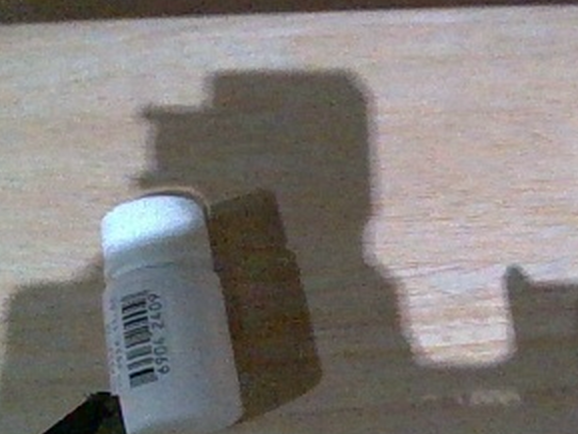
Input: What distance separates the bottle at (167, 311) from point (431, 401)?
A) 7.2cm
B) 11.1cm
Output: A
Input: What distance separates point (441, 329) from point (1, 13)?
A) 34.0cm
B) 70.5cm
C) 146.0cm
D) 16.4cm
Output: D
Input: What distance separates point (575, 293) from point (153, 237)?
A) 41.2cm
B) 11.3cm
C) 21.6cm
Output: B
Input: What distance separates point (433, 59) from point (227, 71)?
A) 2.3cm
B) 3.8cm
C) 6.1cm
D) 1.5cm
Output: C
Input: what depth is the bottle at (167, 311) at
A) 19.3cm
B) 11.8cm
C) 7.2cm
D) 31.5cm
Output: A
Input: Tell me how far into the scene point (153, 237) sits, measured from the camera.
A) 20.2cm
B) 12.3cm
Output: A
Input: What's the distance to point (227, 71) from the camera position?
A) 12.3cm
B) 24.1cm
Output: B
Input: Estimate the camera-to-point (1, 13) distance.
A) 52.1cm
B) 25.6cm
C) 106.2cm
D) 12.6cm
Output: B
